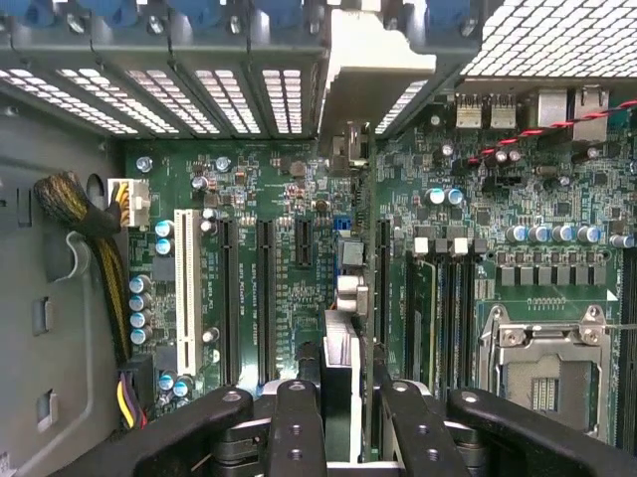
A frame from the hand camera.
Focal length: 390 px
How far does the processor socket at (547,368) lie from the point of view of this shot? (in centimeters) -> 21.7 cm, roughly.
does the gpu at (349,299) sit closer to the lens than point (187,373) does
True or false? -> True.
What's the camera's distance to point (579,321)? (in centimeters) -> 21.8 cm from the camera.
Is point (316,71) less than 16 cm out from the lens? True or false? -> True.
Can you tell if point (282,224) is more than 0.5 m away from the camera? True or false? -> False.
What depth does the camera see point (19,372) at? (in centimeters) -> 14.1 cm.
